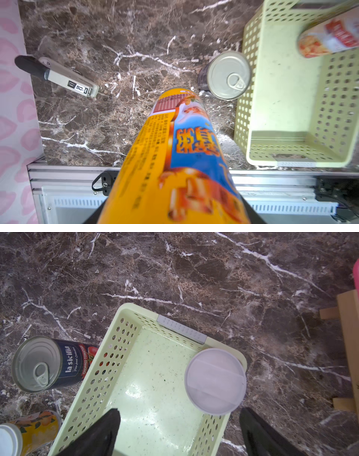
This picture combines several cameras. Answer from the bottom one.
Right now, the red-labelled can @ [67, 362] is 18.5 centimetres from the gripper tips.
